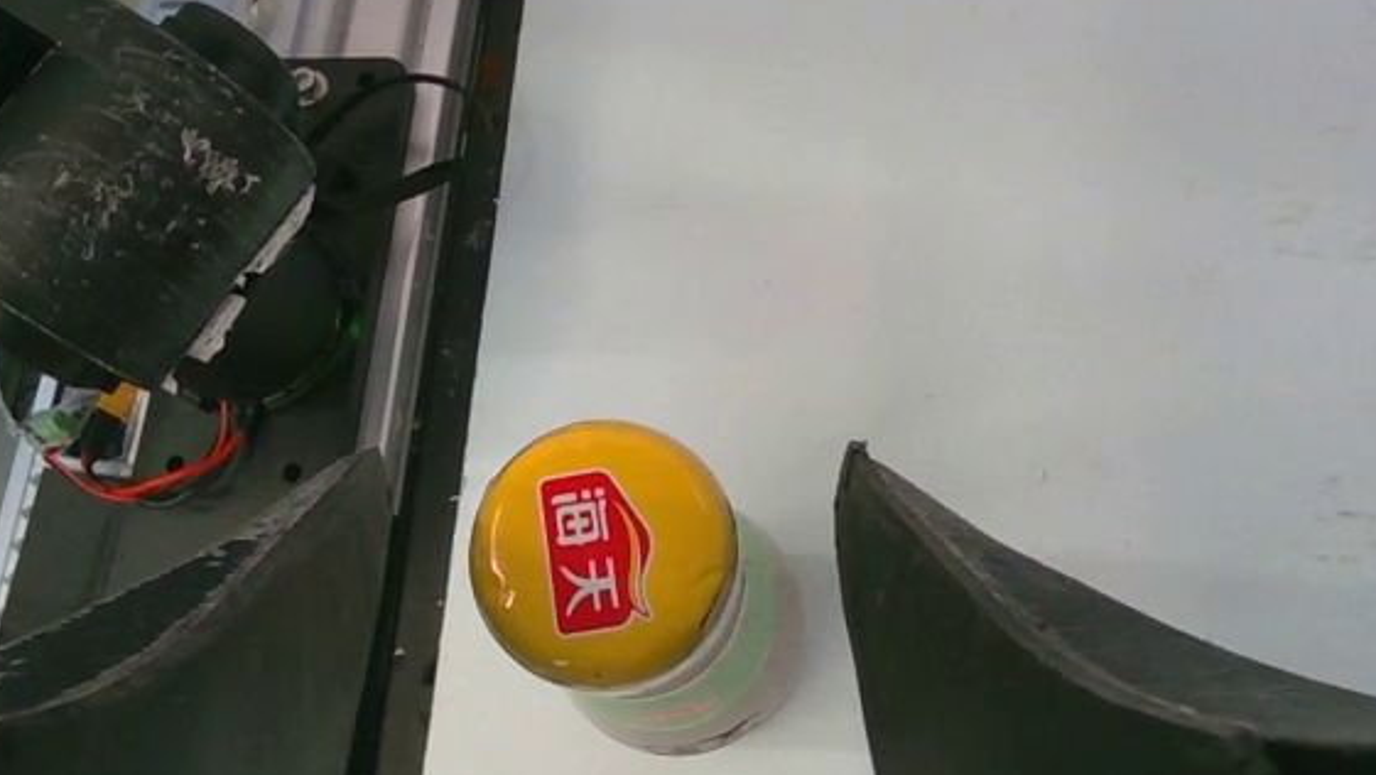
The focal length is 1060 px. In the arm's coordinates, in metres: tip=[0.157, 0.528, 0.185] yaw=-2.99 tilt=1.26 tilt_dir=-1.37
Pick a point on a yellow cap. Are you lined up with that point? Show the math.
Yellow cap: pixel (599, 555)
Going straight down, the gripper lands at: (608, 478)
Gap right in the image ~ 0.002 m
Gap up in the image ~ -0.014 m
Image right, in the arm's axes = (cos(yaw), sin(yaw)) = (cos(-2.99), sin(-2.99)) = (-0.989, -0.151)
Image up, in the arm's axes = (-sin(yaw), cos(yaw)) = (0.151, -0.989)
Move = gap right * image right + gap up * image up = 0.002 * (-0.989, -0.151) + (-0.014) * (0.151, -0.989) = (-0.004, 0.014) m
Goal = tip + move = (0.157, 0.528) + (-0.004, 0.014) = (0.153, 0.542) m
Distance to move = sqrt((-0.004)**2 + 0.014**2) = 0.015 m
Lined up (within 0.02 m)? 0.015 < 0.02, so yes
